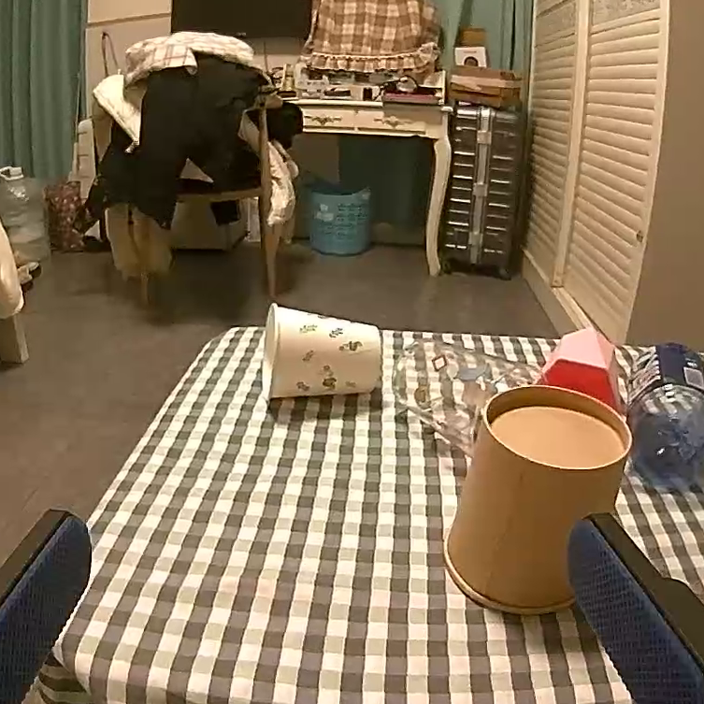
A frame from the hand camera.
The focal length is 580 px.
| max dimension of the white patterned cup @ column 321, row 351 | 85 millimetres |
| object width the white patterned cup @ column 321, row 351 | 57 millimetres |
| depth reading for the white patterned cup @ column 321, row 351 | 398 millimetres |
| farther from camera (the brown paper cup @ column 543, row 503 vs the checked tablecloth @ column 314, row 554) | the checked tablecloth |
